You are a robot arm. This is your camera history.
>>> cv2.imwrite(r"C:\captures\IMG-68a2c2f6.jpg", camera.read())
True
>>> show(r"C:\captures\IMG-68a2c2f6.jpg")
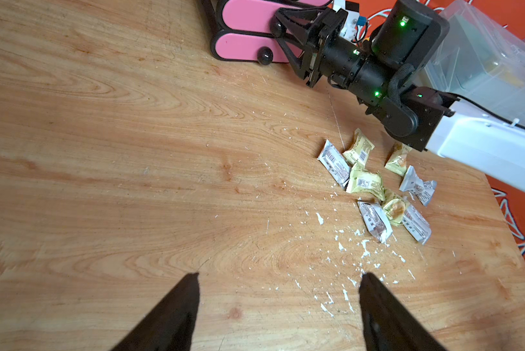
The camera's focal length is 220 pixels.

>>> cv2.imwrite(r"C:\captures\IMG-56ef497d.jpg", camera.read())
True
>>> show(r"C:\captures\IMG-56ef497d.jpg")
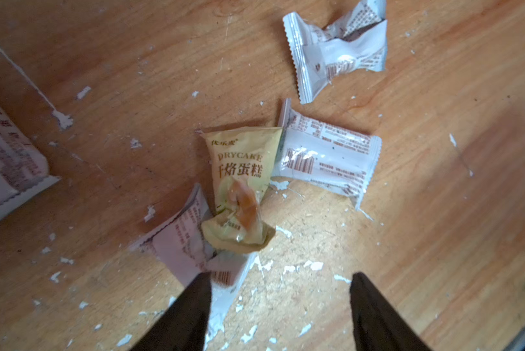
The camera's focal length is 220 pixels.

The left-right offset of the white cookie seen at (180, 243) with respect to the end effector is 6.2 centimeters left.
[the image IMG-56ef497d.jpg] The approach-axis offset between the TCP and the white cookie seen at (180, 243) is 3.8 centimeters.
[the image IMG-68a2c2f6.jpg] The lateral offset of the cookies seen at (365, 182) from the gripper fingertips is 16.0 centimeters right.
